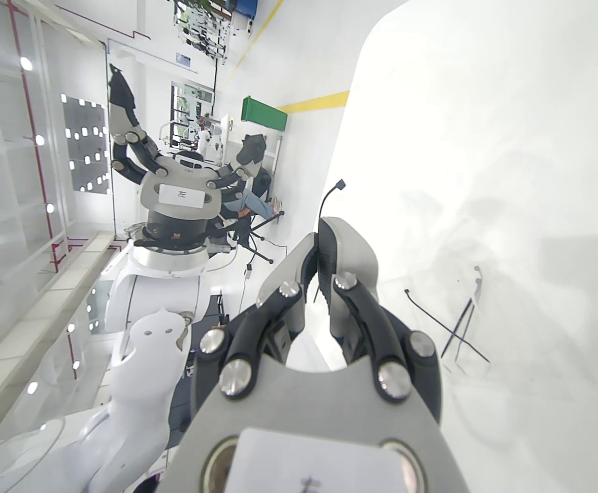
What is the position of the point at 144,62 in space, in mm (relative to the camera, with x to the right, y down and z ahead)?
(-4285, -4174, 5171)

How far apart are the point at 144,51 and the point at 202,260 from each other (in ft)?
25.29

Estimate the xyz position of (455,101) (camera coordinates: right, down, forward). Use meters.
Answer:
(0.152, -0.142, 0.228)

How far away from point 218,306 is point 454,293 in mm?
5389

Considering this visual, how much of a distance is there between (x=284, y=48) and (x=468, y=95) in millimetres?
3246

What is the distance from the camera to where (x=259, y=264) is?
292.9 centimetres

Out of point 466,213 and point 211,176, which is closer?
point 466,213

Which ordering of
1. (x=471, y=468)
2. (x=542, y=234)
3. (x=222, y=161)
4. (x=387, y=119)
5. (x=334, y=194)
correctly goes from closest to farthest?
1. (x=542, y=234)
2. (x=471, y=468)
3. (x=387, y=119)
4. (x=334, y=194)
5. (x=222, y=161)

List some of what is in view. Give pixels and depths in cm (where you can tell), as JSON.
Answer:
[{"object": "thin black zip tie", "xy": [340, 184]}, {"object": "white table", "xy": [467, 140], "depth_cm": 21.4}]

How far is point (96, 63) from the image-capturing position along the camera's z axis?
5.02 meters

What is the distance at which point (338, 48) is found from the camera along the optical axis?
5.355 feet

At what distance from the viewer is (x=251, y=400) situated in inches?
2.17

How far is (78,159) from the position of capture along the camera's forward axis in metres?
5.23

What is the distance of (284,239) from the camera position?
7.269 feet

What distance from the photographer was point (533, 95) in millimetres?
175

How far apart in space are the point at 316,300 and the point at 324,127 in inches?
64.51

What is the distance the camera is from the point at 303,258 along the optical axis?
0.347ft

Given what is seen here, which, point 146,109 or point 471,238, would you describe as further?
point 146,109
